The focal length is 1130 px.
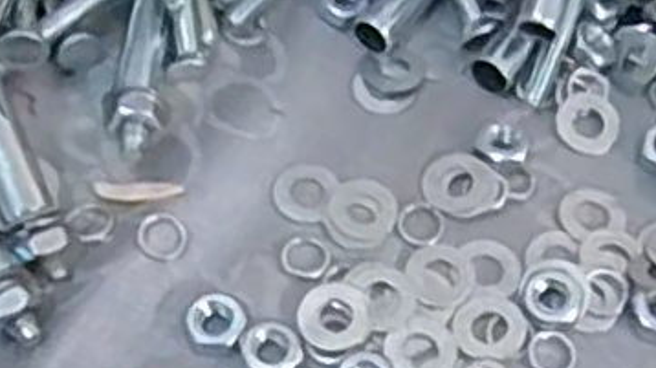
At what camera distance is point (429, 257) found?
0.265m

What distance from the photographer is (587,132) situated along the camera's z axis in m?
0.288

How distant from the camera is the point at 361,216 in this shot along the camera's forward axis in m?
0.270

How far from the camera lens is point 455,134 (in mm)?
287

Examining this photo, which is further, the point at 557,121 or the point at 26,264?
the point at 557,121

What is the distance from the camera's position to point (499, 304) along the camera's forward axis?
259 mm

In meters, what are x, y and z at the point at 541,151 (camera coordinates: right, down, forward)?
(0.054, -0.008, 0.284)

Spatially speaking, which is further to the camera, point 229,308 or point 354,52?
point 354,52

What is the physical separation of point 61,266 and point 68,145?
0.120 feet

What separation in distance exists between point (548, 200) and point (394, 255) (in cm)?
4.2

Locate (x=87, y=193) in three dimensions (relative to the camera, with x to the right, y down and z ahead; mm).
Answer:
(-57, 2, 272)

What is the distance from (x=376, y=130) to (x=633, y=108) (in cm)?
6.8

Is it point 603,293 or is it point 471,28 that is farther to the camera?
point 471,28

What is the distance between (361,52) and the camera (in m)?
0.300

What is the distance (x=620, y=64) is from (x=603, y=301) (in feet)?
0.231

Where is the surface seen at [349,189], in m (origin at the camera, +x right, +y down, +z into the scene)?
(0.005, 0.001, 0.274)

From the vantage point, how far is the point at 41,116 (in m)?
0.284

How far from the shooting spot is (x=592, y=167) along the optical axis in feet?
0.927

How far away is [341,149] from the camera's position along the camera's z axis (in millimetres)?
280

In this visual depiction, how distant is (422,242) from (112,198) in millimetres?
74

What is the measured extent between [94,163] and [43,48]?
0.030 m
